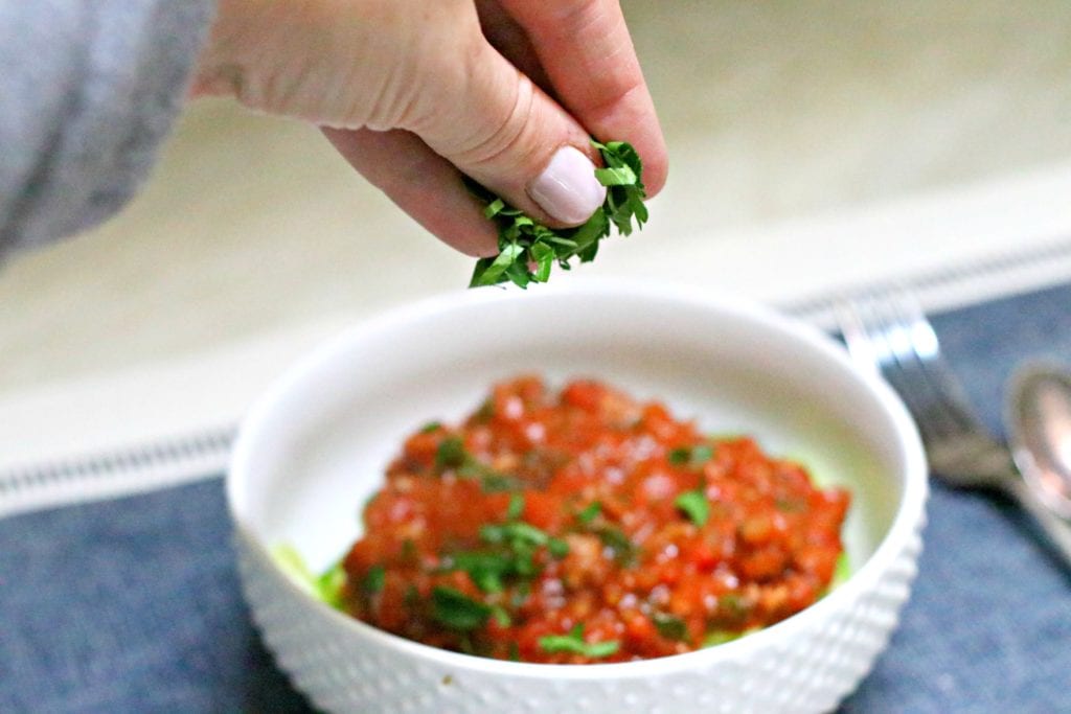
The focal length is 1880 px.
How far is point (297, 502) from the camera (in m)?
0.446
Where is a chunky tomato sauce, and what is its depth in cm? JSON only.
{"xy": [587, 531], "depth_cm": 40.7}
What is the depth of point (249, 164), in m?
0.553
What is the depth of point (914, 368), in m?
0.492
